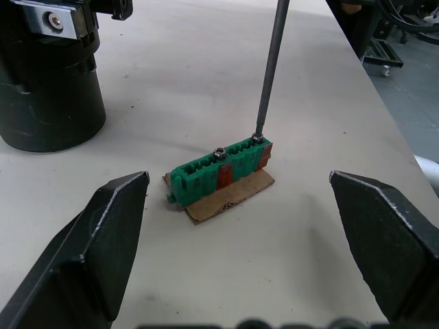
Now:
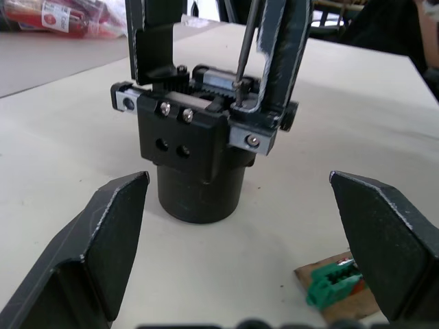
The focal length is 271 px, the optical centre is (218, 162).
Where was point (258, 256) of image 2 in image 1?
[123, 170]
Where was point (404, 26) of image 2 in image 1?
out of view
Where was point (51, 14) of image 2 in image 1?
out of view
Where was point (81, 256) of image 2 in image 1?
on the gripper
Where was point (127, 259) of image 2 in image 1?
on the gripper
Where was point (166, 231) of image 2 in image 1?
[9, 166]
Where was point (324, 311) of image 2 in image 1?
[189, 207]
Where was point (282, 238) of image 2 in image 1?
[153, 150]
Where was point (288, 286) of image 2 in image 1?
[154, 192]
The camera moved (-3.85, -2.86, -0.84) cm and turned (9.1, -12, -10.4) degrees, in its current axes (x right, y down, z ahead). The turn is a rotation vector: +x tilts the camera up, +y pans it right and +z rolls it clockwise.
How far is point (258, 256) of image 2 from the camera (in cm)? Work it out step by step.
Same point in image 1: (123, 170)
Lens distortion: small
Corrected for the turn = (123, 170) rotated by (-9.1, 12, 10.4) degrees = (179, 200)
Disparity in x = 179 - 258 = -79 px
Pixels from centre = 179 - 218 = -39 px
Depth = (focal length * move right - pixels from centre * move ahead) / disparity = (271 * (-3.85) - (-39) * (-0.84)) / (-79) = (-1043.35 - 32.76) / (-79) = -1076.11 / (-79) = 13.6 cm
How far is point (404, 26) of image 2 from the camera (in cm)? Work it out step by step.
Same point in image 1: out of view, so can't triangulate
Estimated depth: about 78.6 cm
